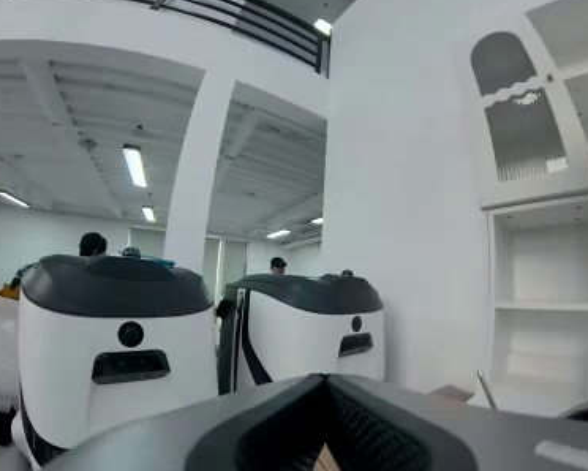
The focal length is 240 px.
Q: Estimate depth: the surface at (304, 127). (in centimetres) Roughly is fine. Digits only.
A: 193
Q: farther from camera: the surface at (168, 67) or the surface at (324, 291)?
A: surface at (168, 67)
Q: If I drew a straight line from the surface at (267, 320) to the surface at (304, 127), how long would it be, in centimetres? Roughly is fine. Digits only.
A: 169
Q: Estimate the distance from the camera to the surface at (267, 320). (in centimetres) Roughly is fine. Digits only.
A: 72
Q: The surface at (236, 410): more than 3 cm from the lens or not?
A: yep
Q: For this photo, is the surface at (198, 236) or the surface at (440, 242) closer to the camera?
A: surface at (440, 242)
